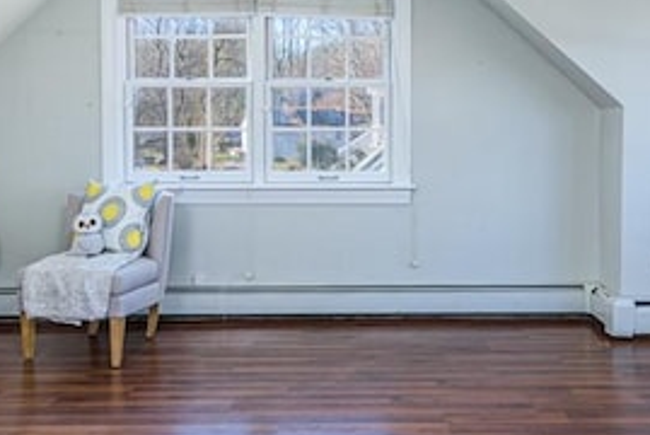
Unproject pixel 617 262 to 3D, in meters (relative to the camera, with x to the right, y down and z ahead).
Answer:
(1.64, 0.24, 4.02)

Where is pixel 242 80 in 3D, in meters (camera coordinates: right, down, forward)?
(-0.48, -0.84, 4.42)

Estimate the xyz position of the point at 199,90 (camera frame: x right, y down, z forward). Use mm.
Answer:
(-746, -782, 4464)

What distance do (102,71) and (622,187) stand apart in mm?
3085

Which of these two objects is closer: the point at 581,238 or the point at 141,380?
the point at 141,380

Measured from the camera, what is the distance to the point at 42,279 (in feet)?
12.3

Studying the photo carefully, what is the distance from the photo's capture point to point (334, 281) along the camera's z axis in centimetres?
449

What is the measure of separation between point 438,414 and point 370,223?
1.56m

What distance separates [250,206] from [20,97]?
1.50 meters

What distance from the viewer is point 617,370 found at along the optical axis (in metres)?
3.50

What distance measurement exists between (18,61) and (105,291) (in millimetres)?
1663

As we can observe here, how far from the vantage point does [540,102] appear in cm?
423

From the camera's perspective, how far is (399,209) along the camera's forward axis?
439 centimetres

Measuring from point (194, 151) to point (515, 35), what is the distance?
6.76 feet

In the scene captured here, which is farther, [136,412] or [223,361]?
[223,361]

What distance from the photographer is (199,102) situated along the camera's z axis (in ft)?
14.7

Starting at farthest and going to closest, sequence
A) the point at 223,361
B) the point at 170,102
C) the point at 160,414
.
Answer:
the point at 170,102, the point at 223,361, the point at 160,414

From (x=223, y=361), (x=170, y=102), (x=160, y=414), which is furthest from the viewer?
(x=170, y=102)

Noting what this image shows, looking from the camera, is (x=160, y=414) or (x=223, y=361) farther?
(x=223, y=361)

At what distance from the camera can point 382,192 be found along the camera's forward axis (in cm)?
437

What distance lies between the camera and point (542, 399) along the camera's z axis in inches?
125

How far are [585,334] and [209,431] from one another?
2.18 metres

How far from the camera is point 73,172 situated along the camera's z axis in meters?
4.51
